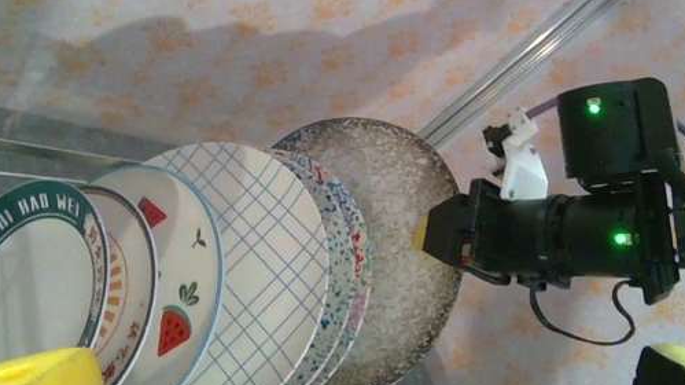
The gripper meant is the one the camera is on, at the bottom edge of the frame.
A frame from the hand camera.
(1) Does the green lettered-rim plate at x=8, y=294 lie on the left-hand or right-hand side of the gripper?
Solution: Pretty sure it's left.
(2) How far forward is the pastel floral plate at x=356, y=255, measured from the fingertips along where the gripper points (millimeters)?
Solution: 318 mm from the fingertips.
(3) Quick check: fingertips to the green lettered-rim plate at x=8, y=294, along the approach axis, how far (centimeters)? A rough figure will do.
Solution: 24 cm forward.
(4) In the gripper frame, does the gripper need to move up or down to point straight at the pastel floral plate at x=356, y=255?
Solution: Shift down.
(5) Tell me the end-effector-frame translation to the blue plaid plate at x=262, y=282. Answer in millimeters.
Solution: It's 84 mm left, 201 mm down and 289 mm forward.
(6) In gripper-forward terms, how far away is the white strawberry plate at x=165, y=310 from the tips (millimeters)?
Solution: Approximately 250 mm.
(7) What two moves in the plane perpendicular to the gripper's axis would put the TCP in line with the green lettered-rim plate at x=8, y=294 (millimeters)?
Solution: It's 262 mm left and 180 mm down.
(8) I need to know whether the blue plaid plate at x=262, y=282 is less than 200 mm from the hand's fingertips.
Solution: no
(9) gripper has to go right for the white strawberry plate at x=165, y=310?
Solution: no
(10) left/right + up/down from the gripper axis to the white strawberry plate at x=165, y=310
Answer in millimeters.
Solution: Go 151 mm left and 198 mm down.
